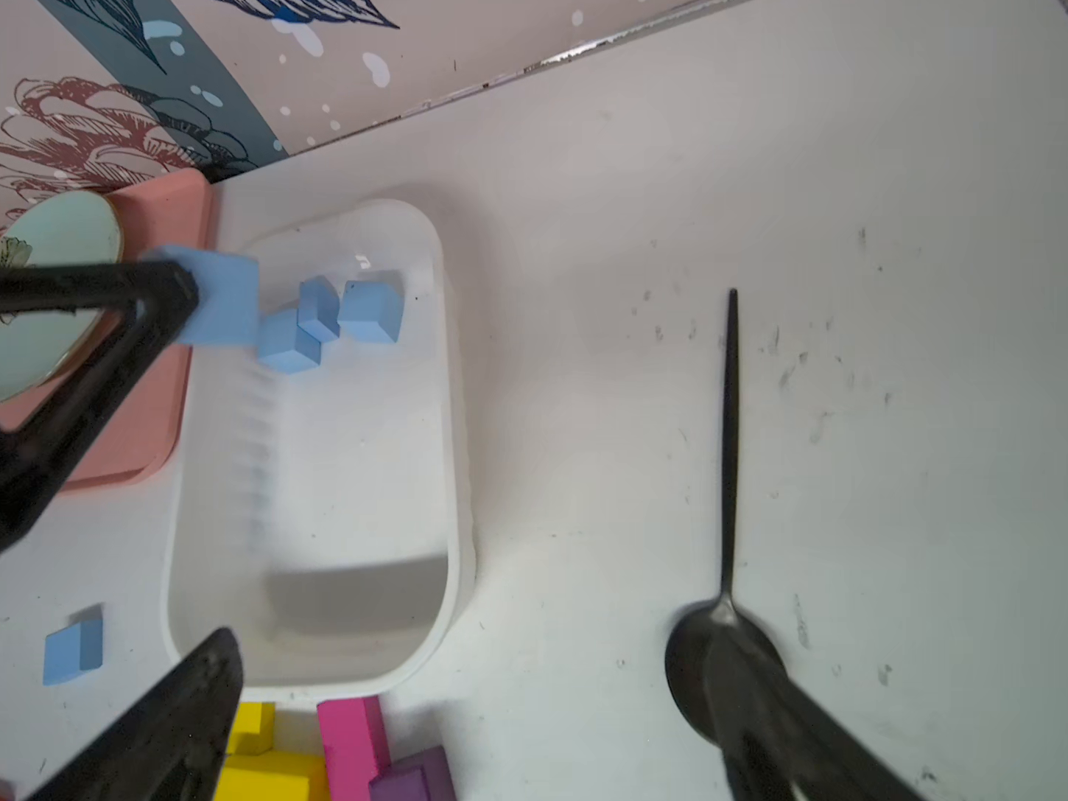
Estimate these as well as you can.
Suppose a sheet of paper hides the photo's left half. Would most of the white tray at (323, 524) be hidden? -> yes
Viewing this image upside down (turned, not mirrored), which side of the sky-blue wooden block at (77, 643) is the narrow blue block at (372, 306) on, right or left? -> left
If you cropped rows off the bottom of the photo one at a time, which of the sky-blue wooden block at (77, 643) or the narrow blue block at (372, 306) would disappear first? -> the sky-blue wooden block
